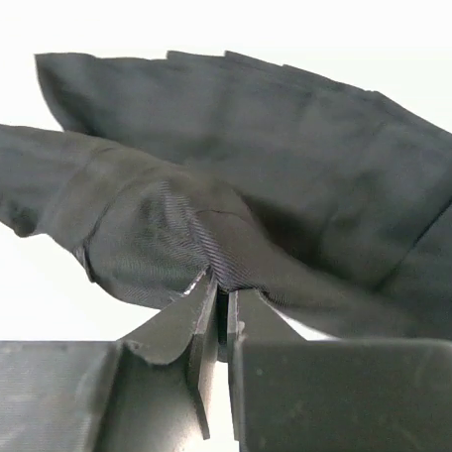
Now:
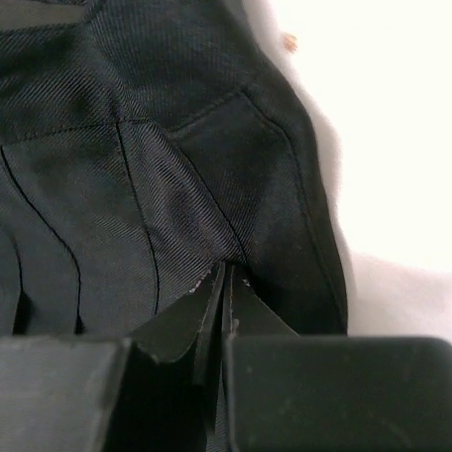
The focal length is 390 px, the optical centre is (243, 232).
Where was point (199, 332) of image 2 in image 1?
on the gripper
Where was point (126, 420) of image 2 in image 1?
on the gripper
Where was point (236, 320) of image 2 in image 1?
on the gripper
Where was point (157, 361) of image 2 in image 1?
on the gripper
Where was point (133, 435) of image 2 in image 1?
on the gripper
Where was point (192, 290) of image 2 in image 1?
on the gripper
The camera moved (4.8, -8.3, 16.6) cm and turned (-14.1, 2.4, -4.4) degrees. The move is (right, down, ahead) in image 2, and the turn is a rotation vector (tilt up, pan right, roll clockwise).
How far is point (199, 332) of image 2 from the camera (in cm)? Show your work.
In image 1: it moves with the camera, so can't triangulate
Depth ≈ 8.6 cm
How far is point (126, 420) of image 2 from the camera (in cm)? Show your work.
In image 1: it moves with the camera, so can't triangulate
Depth ≈ 4.2 cm
